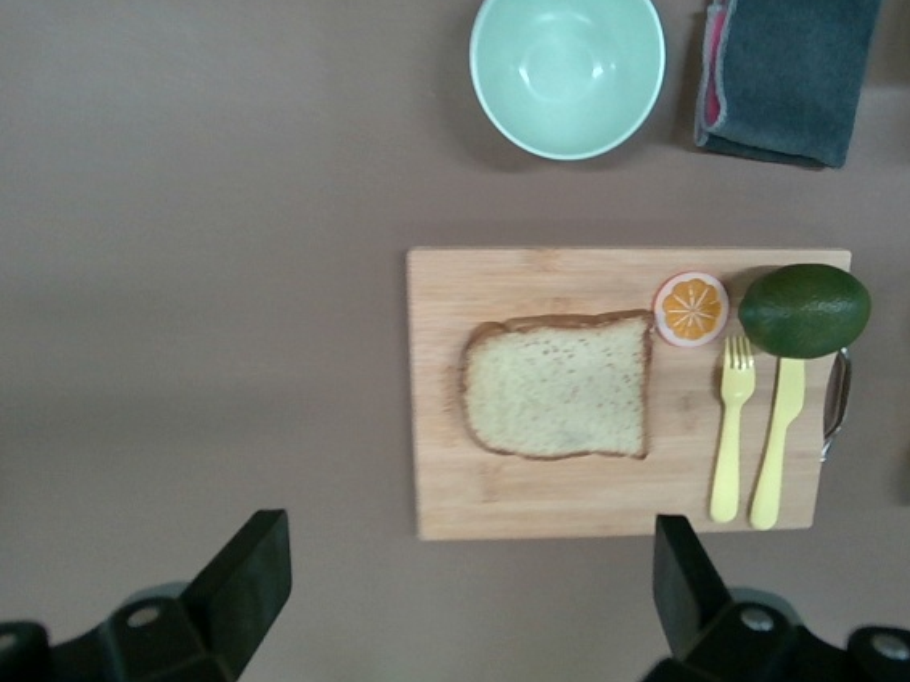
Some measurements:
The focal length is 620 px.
(1) If the yellow fork located at (737, 364) were shoved to the left across the picture, would it head toward the edge or the middle?
Solution: The middle
(2) Were the yellow fork located at (737, 364) dragged directly away from the gripper, would it drift left or right in this view?
Solution: Right
